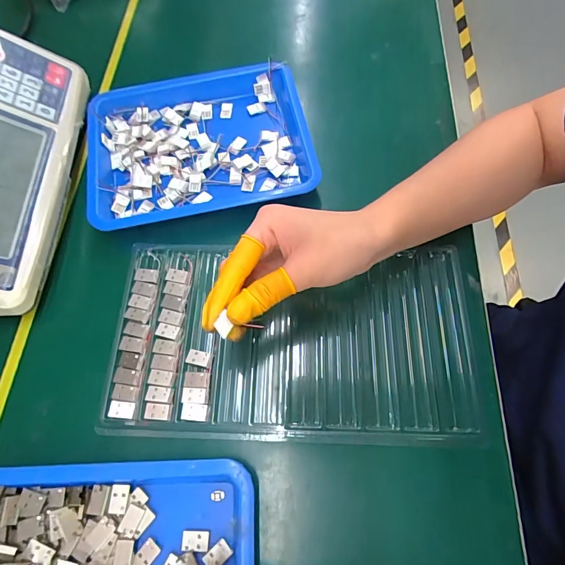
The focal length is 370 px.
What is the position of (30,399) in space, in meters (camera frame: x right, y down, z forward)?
(-0.203, 0.094, 0.298)

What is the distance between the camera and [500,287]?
110.2 centimetres

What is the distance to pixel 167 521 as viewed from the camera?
0.258 meters

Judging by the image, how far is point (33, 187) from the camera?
33.2 centimetres

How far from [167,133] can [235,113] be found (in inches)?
3.02

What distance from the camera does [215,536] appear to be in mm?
253

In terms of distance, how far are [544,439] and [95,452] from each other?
34.7 cm

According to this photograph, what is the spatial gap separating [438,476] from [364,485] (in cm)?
5.3

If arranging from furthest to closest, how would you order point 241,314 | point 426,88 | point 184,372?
point 426,88, point 184,372, point 241,314

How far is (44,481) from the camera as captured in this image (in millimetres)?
256

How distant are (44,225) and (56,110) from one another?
0.416 feet

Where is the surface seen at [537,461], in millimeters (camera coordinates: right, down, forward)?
(204, 144, 296)

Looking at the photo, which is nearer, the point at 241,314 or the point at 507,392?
the point at 241,314

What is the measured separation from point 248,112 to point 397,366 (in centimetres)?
31.0

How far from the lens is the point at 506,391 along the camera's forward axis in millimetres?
354

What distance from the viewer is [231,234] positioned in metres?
0.356

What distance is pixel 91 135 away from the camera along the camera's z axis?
37.5 centimetres

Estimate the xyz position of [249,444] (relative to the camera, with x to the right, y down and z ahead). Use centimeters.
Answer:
(-2.5, 12.3, 28.0)

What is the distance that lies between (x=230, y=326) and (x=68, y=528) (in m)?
0.180

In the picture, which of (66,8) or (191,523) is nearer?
(191,523)

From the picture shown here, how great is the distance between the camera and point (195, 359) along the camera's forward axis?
0.977ft

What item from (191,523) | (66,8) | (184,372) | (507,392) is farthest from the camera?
(66,8)
